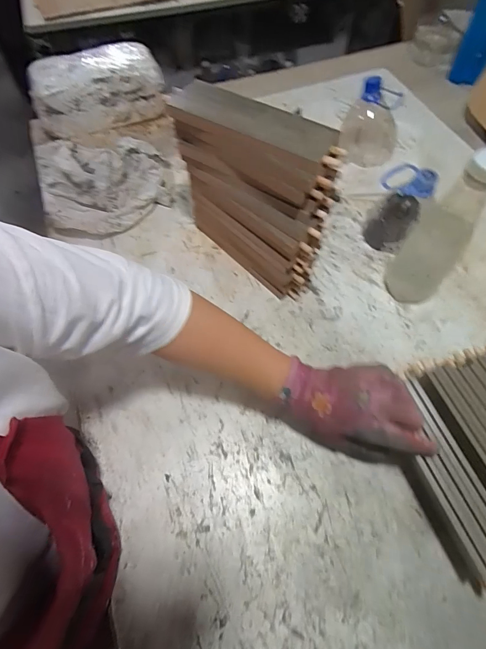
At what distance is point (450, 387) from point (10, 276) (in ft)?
1.478

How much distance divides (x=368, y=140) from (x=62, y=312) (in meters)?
0.713

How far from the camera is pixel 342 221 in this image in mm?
640

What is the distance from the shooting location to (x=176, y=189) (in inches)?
27.01

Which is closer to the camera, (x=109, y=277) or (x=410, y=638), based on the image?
(x=109, y=277)

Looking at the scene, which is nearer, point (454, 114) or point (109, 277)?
point (109, 277)

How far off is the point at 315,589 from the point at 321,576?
0.013 m

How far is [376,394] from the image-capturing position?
0.367m

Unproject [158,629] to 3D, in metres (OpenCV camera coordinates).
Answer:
(-0.086, 0.308, 0.358)

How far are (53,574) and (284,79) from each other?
111.8 cm

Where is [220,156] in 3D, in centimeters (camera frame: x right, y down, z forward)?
(-2.9, -21.4, 45.3)

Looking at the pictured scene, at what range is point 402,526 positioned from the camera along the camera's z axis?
15.96 inches

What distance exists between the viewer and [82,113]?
2.391ft

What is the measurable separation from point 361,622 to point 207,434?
9.89 inches

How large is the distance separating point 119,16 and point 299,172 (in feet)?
4.409

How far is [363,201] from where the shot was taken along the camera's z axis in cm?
66.2

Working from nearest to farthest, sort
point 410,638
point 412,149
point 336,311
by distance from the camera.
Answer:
point 410,638 → point 336,311 → point 412,149

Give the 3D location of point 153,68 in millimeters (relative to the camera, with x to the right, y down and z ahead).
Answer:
(-189, -541, 750)

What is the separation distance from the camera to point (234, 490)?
1.381 feet

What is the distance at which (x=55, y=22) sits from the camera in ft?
3.805

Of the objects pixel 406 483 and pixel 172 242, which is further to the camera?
pixel 172 242

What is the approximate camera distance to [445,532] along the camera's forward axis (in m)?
0.399

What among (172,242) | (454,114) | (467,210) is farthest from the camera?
(454,114)
